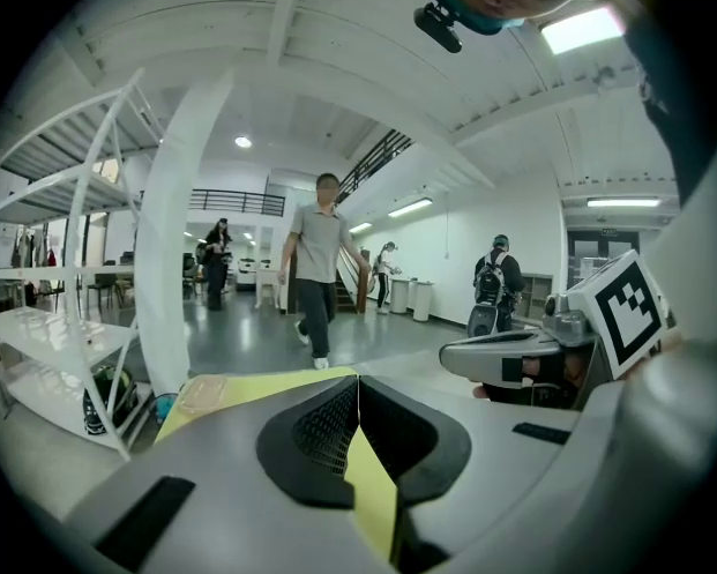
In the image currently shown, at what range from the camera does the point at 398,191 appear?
307.7cm

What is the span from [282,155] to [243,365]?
7474mm

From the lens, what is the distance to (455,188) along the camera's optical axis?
9.501 ft

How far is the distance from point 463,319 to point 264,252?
657.2 cm

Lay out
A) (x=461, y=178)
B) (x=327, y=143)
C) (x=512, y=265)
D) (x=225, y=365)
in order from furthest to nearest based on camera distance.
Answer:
(x=327, y=143) > (x=461, y=178) > (x=512, y=265) > (x=225, y=365)

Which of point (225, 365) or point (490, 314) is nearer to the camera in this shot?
point (225, 365)

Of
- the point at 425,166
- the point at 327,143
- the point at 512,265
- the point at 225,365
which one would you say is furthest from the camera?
the point at 327,143

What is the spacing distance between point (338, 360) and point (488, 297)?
5.973 feet

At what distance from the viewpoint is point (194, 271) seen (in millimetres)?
3331

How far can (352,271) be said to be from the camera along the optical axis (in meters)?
4.03

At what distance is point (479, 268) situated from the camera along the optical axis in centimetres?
198.9

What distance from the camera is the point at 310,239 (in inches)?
51.71

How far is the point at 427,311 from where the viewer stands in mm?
3227

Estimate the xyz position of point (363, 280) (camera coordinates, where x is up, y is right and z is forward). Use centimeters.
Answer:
(13.7, 9.1, 345.4)

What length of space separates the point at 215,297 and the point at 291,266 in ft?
5.01

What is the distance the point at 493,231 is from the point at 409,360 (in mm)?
2483

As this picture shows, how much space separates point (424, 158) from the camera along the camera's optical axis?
2.04 meters

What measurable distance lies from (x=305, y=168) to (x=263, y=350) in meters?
7.08

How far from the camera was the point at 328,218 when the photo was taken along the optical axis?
1.34 m

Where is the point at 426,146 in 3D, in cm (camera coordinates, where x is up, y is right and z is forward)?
(167.9, 80.9, 168.4)

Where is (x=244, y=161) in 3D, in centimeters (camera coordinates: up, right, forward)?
(502.7, -452.0, 534.9)

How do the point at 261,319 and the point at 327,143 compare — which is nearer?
the point at 261,319
